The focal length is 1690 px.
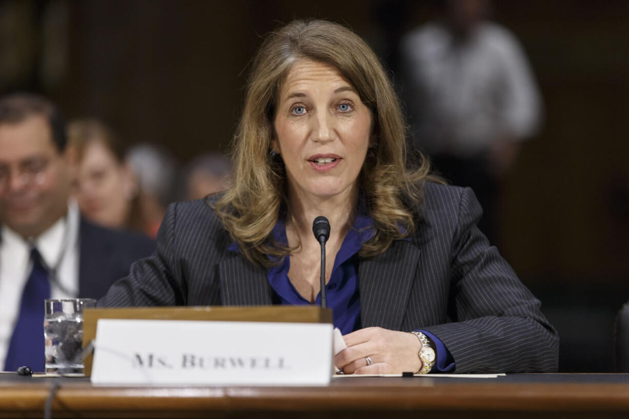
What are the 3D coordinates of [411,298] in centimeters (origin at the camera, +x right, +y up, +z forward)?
(25, -23, 439)

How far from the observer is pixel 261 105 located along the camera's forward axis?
481cm

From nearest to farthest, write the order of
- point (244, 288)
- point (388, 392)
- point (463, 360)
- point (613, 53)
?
point (388, 392)
point (463, 360)
point (244, 288)
point (613, 53)

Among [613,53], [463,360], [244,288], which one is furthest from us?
[613,53]

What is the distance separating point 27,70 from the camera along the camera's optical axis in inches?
480

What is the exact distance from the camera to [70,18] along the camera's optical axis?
12.2 m

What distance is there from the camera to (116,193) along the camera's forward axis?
9.31 m

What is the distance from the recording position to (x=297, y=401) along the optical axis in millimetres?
2324

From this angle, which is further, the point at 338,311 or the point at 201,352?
the point at 338,311

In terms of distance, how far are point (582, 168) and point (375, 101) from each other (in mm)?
6931

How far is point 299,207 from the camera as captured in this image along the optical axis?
15.8 ft

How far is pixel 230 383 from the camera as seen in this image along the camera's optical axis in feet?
8.38

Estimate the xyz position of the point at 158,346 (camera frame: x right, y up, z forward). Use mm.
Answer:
(-250, -220, 2705)

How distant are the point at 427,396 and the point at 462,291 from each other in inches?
84.1

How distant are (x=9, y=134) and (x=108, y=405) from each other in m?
4.95

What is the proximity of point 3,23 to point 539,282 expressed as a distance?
4.33 meters

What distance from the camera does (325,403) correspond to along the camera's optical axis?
2.32m

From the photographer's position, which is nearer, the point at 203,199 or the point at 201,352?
the point at 201,352

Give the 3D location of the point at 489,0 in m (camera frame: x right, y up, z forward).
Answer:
(1.14, 1.36, 11.02)

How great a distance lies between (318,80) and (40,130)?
3.03 metres

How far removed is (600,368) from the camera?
360 inches

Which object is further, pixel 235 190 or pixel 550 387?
pixel 235 190

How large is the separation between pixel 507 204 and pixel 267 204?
23.3 feet
